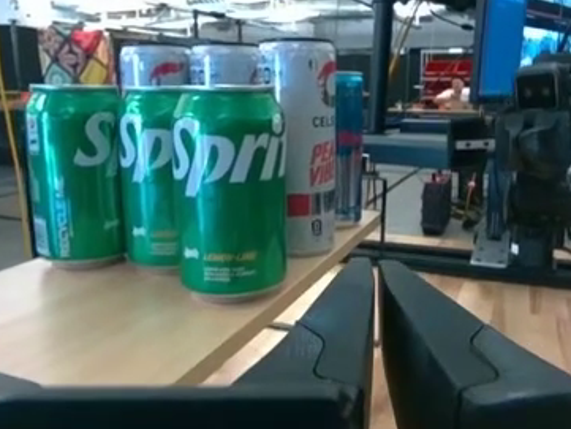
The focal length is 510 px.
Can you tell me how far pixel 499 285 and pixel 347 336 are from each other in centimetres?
68.4

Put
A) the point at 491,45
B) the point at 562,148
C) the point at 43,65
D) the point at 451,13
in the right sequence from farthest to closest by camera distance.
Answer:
the point at 43,65, the point at 451,13, the point at 491,45, the point at 562,148

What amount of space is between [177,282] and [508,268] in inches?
20.52

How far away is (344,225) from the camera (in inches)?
17.73

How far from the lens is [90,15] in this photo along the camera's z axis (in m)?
5.495

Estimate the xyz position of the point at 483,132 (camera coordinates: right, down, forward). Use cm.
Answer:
(22.3, -9.2, 55.7)

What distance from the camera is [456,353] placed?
6.5 centimetres

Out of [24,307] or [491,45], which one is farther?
[491,45]

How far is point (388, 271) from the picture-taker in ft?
0.317

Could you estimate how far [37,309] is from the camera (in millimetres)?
300

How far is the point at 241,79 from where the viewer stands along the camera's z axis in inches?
15.13

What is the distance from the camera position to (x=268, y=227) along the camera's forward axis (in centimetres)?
29.2

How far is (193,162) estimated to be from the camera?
279 millimetres

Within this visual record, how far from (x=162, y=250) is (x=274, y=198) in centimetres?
9.2

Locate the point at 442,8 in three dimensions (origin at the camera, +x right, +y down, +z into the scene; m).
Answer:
(0.389, -0.510, 1.218)

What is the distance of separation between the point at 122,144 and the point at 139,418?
0.317 metres

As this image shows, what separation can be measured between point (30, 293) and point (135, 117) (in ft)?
0.404

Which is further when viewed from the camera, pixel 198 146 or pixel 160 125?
pixel 160 125

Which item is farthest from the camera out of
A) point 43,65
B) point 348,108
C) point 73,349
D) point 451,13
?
point 43,65

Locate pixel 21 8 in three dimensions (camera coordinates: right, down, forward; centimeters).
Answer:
(-268.3, -210.3, 534.8)

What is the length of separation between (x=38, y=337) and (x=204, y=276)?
0.281 feet

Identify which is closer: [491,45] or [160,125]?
[160,125]

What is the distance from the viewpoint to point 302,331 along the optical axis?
2.87 inches
